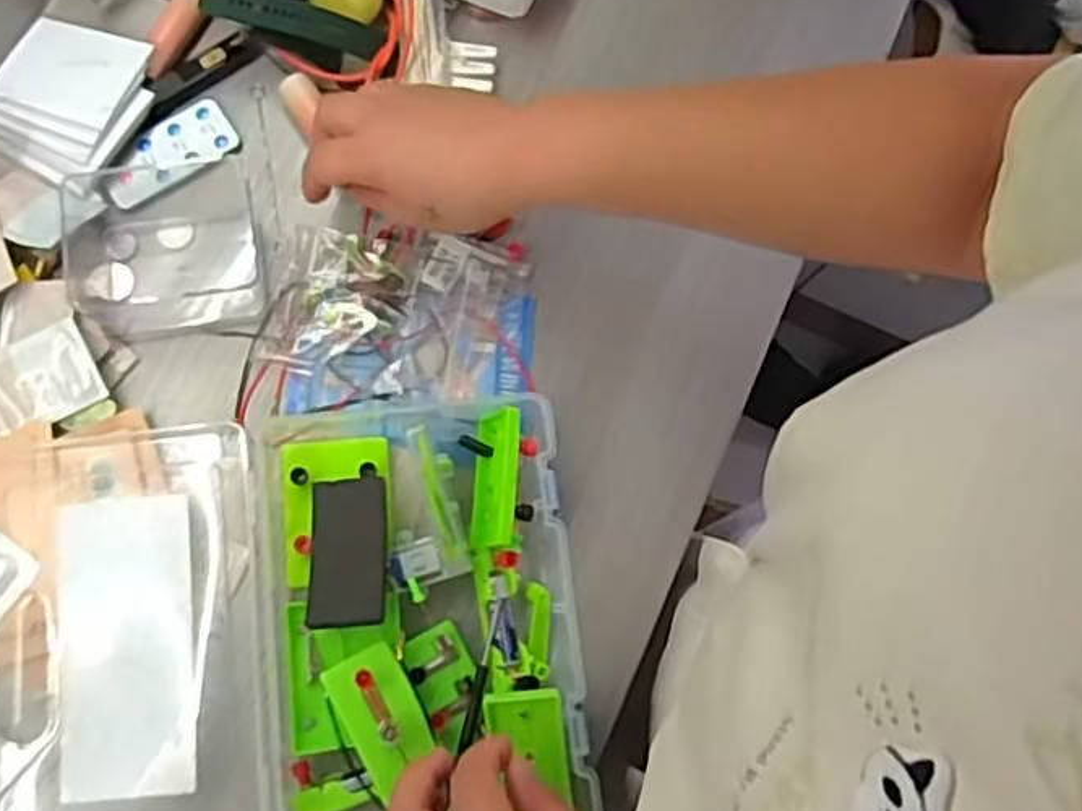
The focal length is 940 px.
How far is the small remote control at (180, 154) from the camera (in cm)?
57.8
